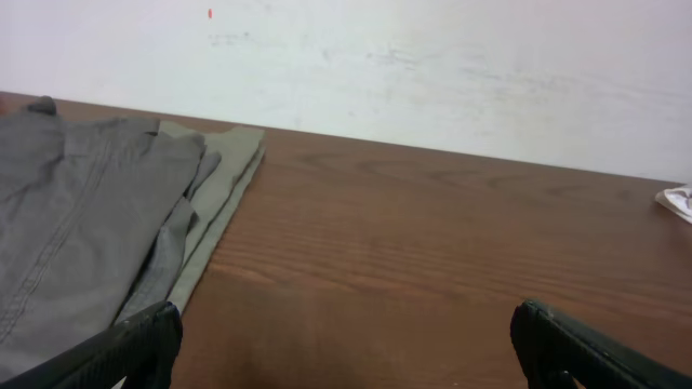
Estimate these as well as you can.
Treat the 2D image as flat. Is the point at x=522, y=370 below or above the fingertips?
below
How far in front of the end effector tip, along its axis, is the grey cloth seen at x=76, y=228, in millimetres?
185 millimetres
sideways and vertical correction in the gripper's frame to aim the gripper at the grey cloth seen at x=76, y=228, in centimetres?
24 centimetres to the left; 9 centimetres down
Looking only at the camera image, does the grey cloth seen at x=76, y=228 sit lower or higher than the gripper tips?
higher
